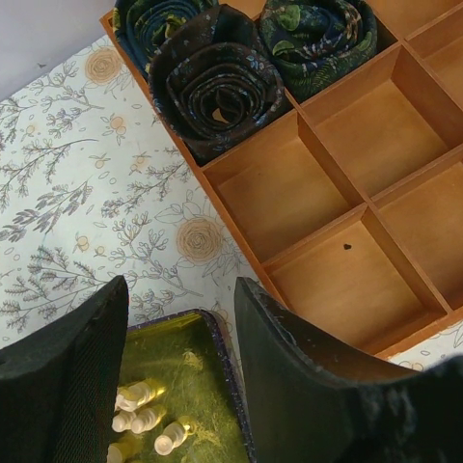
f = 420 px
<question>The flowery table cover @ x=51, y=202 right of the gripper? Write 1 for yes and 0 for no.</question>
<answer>0</answer>
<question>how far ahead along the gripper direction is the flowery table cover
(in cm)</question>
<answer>19.5</answer>
